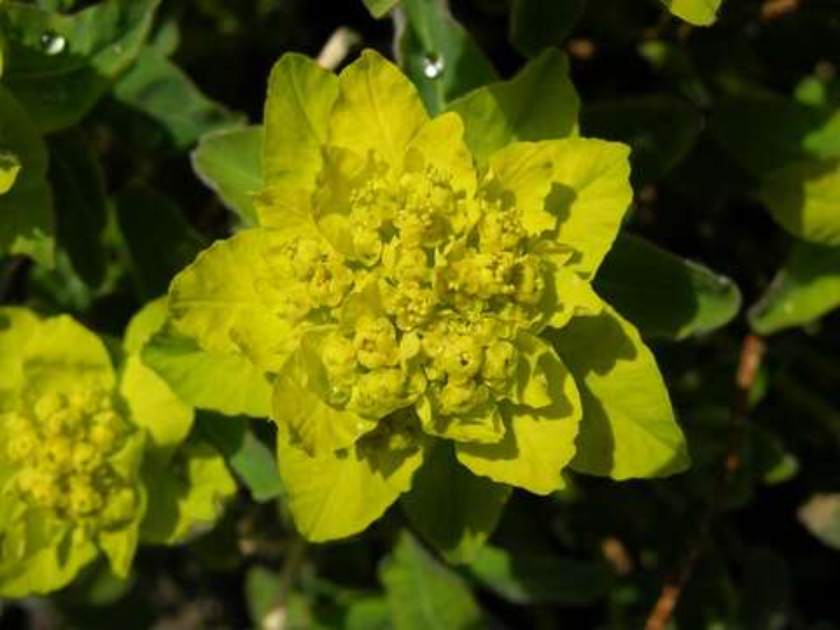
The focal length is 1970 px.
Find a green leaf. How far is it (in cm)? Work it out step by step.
Pixel: (620, 401)
Opposite edges: (588, 317), (648, 476)
Span in pixels = sqrt((648 - 588)^2 + (476 - 317)^2) = 170 px
Real span ≈ 2.1 cm
Depth = focal length * real span / span in pixels = 1970 * 2.1 / 170 = 24.3 cm
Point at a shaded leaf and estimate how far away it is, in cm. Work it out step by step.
Pixel: (664, 286)
Opposite edges: (602, 266), (734, 315)
Span in pixels = sqrt((734 - 602)^2 + (315 - 266)^2) = 141 px
Real span ≈ 1.9 cm
Depth = focal length * real span / span in pixels = 1970 * 1.9 / 141 = 26.5 cm
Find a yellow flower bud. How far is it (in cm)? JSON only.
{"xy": [375, 342], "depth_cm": 23.1}
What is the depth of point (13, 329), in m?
0.280
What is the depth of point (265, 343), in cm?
24.0
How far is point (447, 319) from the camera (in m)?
0.235
